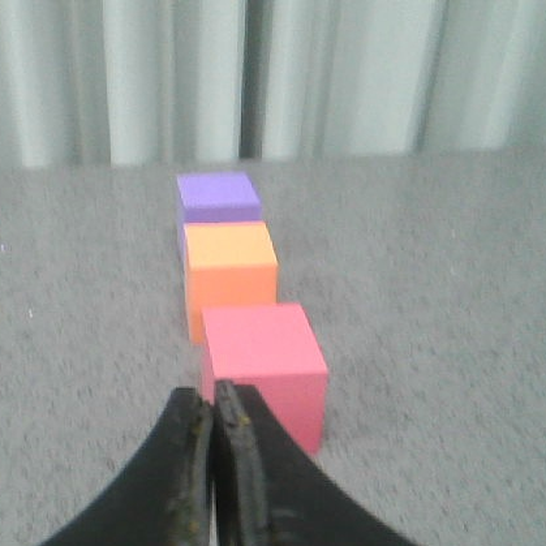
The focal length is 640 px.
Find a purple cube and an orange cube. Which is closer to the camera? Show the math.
Purple cube: pixel (219, 196), depth ~ 50.5 cm
Orange cube: pixel (231, 267), depth ~ 41.1 cm
Depths: 41.1 < 50.5
Closer to the camera: orange cube
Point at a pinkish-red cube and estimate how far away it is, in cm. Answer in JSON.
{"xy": [259, 345], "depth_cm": 34.3}
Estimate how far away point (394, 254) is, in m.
0.55
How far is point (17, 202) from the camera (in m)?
0.62
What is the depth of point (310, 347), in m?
0.34
